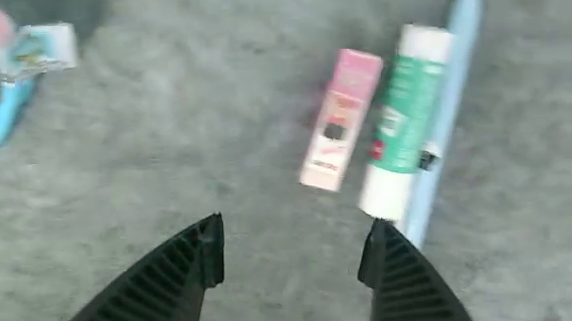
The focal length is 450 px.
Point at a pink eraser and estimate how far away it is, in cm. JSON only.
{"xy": [341, 118], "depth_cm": 18.8}
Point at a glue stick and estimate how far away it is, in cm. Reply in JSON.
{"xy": [406, 120], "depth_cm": 18.7}
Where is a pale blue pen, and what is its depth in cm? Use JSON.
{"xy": [461, 20], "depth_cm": 18.8}
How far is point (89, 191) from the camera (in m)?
0.206
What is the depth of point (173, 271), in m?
0.108
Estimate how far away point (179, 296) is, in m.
0.100
